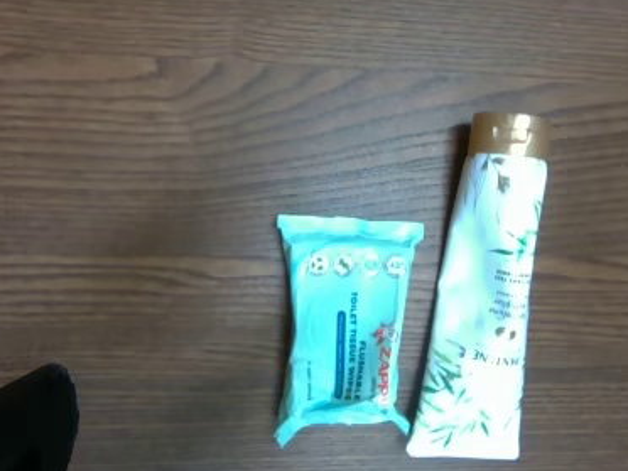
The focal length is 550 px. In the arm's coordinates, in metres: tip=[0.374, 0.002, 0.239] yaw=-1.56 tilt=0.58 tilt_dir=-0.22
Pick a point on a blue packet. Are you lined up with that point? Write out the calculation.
Blue packet: pixel (348, 254)
Going straight down, the gripper lands at: (292, 303)
Error right in the image ≈ 0.032 m
Error up in the image ≈ 0.029 m
Image right, in the arm's axes = (cos(yaw), sin(yaw)) = (cos(-1.56), sin(-1.56)) = (0.011, -1.000)
Image up, in the arm's axes = (-sin(yaw), cos(yaw)) = (1.000, 0.011)
Move = error right * image right + error up * image up = 0.032 * (0.011, -1.000) + 0.029 * (1.000, 0.011) = (0.029, -0.032) m
New position = tip + move = (0.374, 0.002) + (0.029, -0.032) = (0.403, -0.030) m
Distance to move = sqrt(0.029^2 + (-0.032)^2) = 0.043 m
Lined up (within 0.02 m)? 0.043 >= 0.02, so no
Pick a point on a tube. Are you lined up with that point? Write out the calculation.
Tube: pixel (473, 380)
Going straight down, the gripper lands at: (292, 303)
Error right in the image ≈ 0.105 m
Error up in the image ≈ -0.043 m
Image right, in the arm's axes = (cos(yaw), sin(yaw)) = (cos(-1.56), sin(-1.56)) = (0.011, -1.000)
Image up, in the arm's axes = (-sin(yaw), cos(yaw)) = (1.000, 0.011)
Move = error right * image right + error up * image up = 0.105 * (0.011, -1.000) + (-0.043) * (1.000, 0.011) = (-0.042, -0.105) m
New position = tip + move = (0.374, 0.002) + (-0.042, -0.105) = (0.332, -0.103) m
Distance to move = sqrt((-0.042)^2 + (-0.105)^2) = 0.113 m
Lined up (within 0.02 m)? 0.113 >= 0.02, so no
